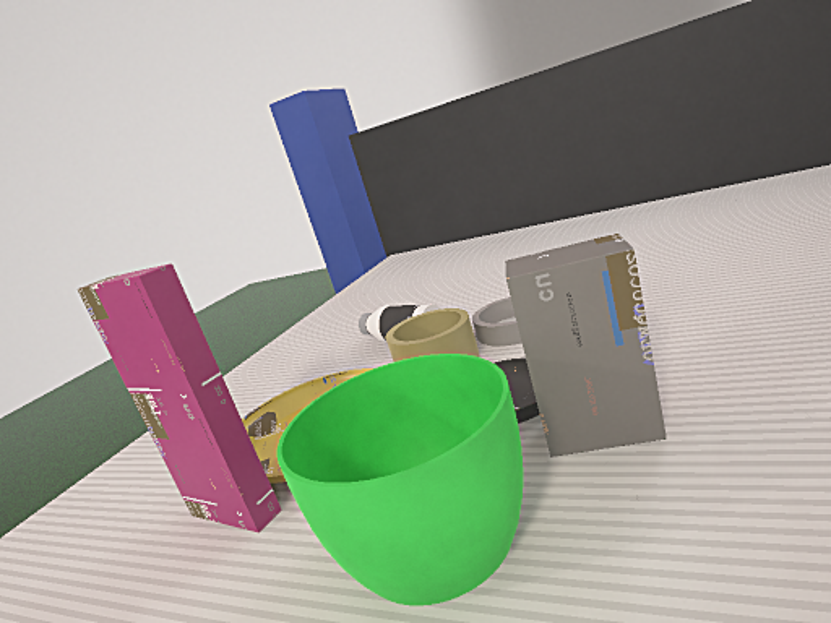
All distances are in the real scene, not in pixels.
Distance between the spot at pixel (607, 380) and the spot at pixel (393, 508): 17.8 centimetres
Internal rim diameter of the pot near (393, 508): 13.1 centimetres
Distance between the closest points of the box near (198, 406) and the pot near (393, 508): 7.1 centimetres
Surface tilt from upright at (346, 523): 2 degrees
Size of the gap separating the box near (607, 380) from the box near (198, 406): 20.8 centimetres
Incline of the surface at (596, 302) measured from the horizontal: 90 degrees
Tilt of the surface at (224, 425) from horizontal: 90 degrees
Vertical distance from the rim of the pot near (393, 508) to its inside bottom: 9.3 centimetres
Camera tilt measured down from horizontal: 17 degrees
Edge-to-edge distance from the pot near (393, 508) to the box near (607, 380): 3.2 centimetres
